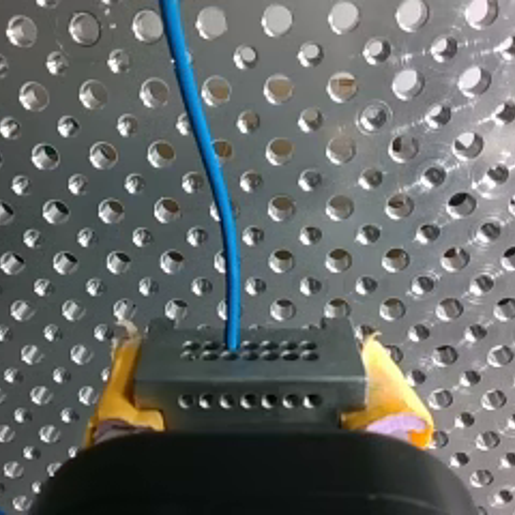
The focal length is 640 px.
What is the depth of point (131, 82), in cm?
20.9
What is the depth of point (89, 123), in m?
0.216
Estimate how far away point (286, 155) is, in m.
0.217
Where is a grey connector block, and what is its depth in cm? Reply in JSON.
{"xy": [277, 385], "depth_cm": 12.0}
